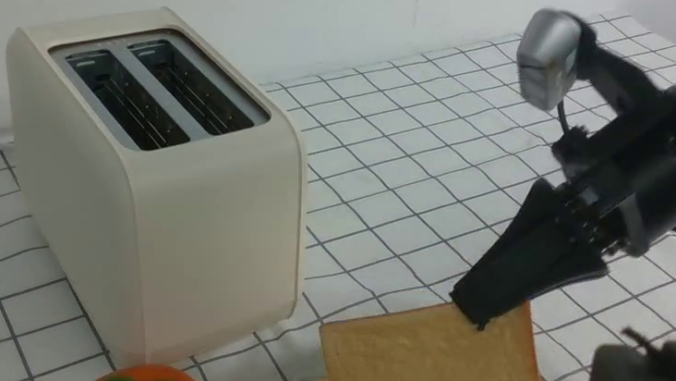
Q1. i need the depth for pixel column 570, row 235
A: 18.9 cm B: 27.9 cm C: 41.3 cm D: 61.0 cm
A1. C

Q2. i need the depth for pixel column 138, row 233
A: 12.6 cm B: 44.9 cm C: 23.8 cm D: 6.7 cm
A2. B

Q3. i need the depth for pixel column 228, row 114
A: 28.9 cm B: 95.8 cm C: 52.6 cm
A3. C

Q4. i need the depth for pixel column 458, row 133
A: 83.3 cm B: 265.5 cm C: 46.6 cm D: 148.7 cm
A4. A

Q5. i need the depth for pixel column 319, row 45
A: 89.1 cm B: 153.8 cm
A5. A

